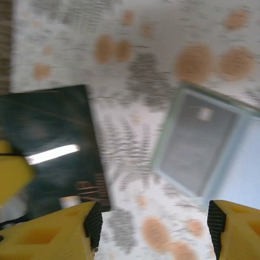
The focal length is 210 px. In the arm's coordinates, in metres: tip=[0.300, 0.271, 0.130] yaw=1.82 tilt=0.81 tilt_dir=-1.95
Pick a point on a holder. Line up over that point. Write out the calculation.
Holder: at (232, 151)
Where the gripper would land: (238, 171)
Gap right in the picture: about -0.004 m
Gap up in the picture: about 0.017 m
Picture right, in the arm's axes = (cos(yaw), sin(yaw)) = (cos(1.82), sin(1.82)) = (-0.247, 0.969)
Picture up, in the arm's axes = (-sin(yaw), cos(yaw)) = (-0.969, -0.247)
Move = gap right * picture right + gap up * picture up = -0.004 * (-0.247, 0.969) + 0.017 * (-0.969, -0.247) = (-0.015, -0.008) m
Goal = tip + move = (0.300, 0.271) + (-0.015, -0.008) = (0.285, 0.263) m
Distance to move = sqrt((-0.015)^2 + (-0.008)^2) = 0.017 m
Lined up already (within 0.02 m)? 0.017 < 0.02, so yes
